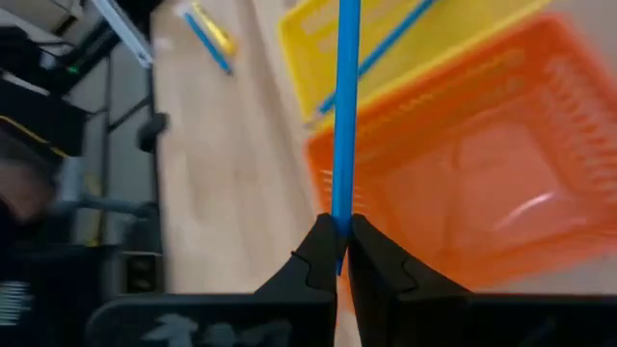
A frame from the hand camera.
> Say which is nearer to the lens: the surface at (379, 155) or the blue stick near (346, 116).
the blue stick near (346, 116)
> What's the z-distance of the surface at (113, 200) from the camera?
The depth is 876 mm.
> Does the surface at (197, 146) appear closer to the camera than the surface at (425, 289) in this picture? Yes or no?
No
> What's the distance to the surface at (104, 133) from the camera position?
Depth: 2183 mm.
